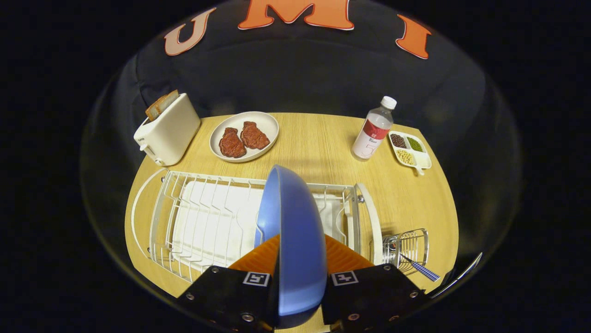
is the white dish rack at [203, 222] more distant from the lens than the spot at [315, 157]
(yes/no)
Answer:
no
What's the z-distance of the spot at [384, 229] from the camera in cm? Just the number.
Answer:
26.6
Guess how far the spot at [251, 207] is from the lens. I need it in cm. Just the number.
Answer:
27.2
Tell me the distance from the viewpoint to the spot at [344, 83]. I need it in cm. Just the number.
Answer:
40.6
